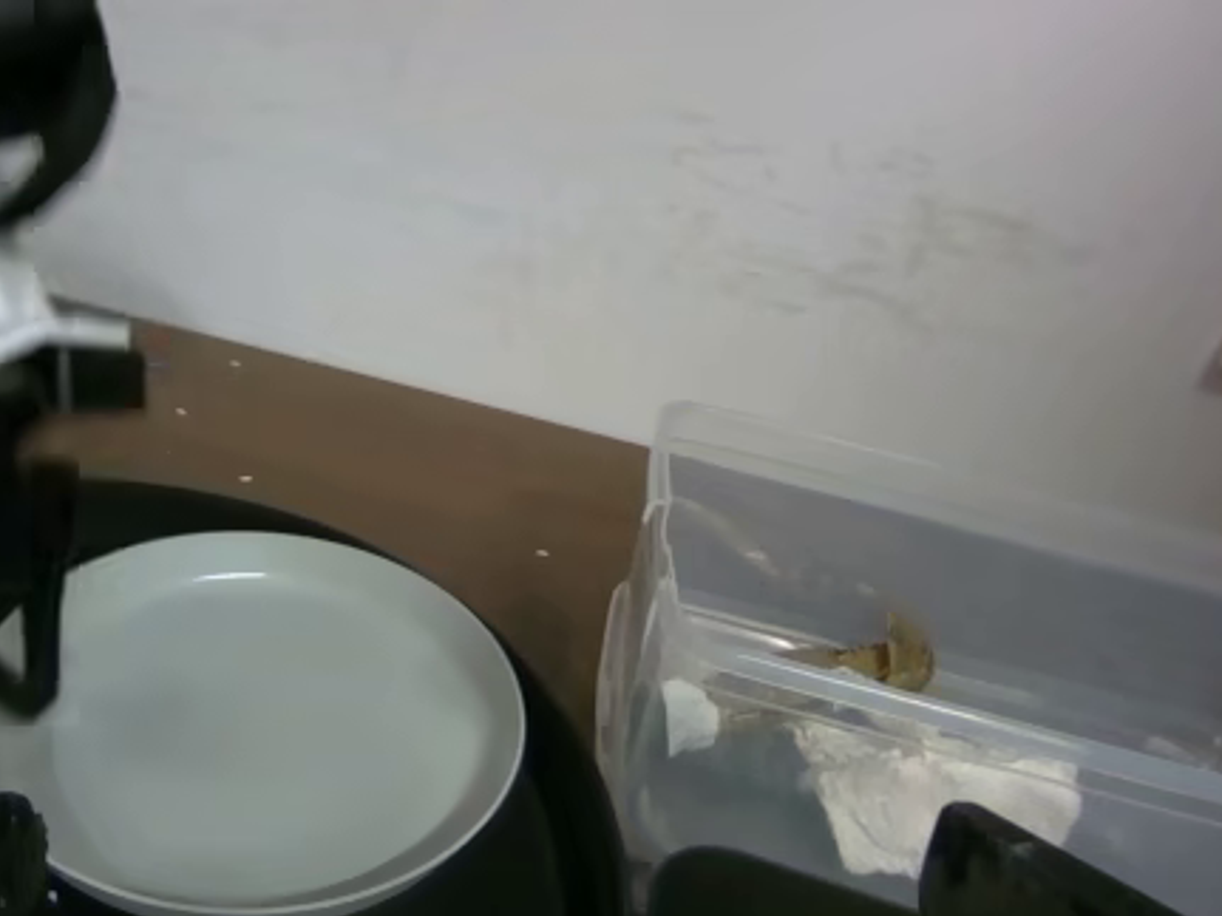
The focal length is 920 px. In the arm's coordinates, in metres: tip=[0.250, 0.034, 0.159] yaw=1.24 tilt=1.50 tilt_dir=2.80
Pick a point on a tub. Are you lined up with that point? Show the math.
Tub: at (1056, 613)
Where the gripper would land if lowered vertically: below the image
Error right in the image ~ 0.300 m
Error up in the image ~ 0.292 m
Image right, in the arm's axes = (cos(yaw), sin(yaw)) = (cos(1.24), sin(1.24)) = (0.325, 0.946)
Image up, in the arm's axes = (-sin(yaw), cos(yaw)) = (-0.946, 0.325)
Move = error right * image right + error up * image up = 0.300 * (0.325, 0.946) + 0.292 * (-0.946, 0.325) = (-0.179, 0.379) m
Goal = tip + move = (0.250, 0.034) + (-0.179, 0.379) = (0.071, 0.413) m
Length of the move = sqrt((-0.179)**2 + 0.379**2) = 0.419 m
Lined up (within 0.02 m)? 0.419 >= 0.02, so no
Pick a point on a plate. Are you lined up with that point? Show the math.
Plate: at (248, 721)
Where the gripper would land if lowered vertically: below the image
Error right in the image ~ -0.054 m
Error up in the image ~ 0.186 m
Image right, in the arm's axes = (cos(yaw), sin(yaw)) = (cos(1.24), sin(1.24)) = (0.325, 0.946)
Image up, in the arm's axes = (-sin(yaw), cos(yaw)) = (-0.946, 0.325)
Move = error right * image right + error up * image up = -0.054 * (0.325, 0.946) + 0.186 * (-0.946, 0.325) = (-0.194, 0.009) m
Goal = tip + move = (0.250, 0.034) + (-0.194, 0.009) = (0.056, 0.043) m
Length of the move = sqrt((-0.194)**2 + 0.009**2) = 0.194 m
Lined up (within 0.02 m)? 0.194 >= 0.02, so no
